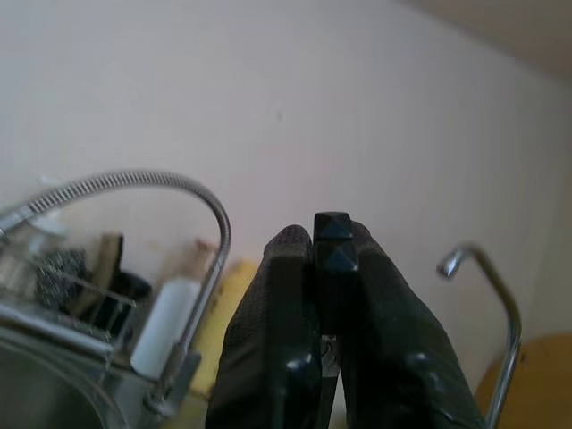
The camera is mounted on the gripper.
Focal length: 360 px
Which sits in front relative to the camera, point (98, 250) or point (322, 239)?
Point (322, 239) is closer.
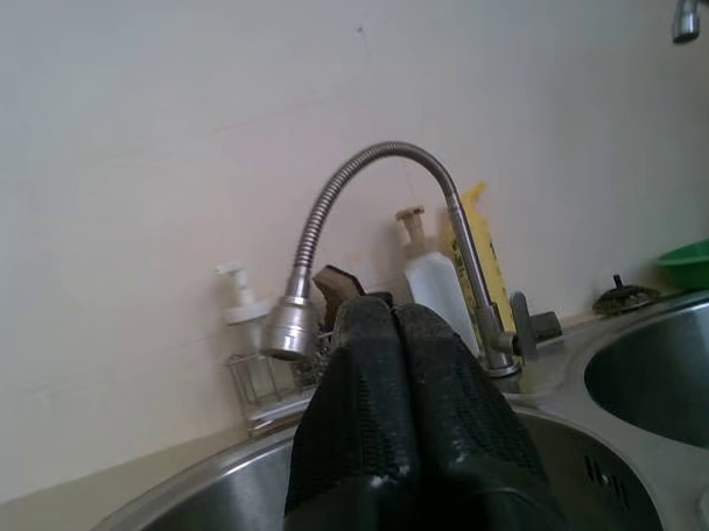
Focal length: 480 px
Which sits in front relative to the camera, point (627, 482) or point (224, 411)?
Point (627, 482) is closer.
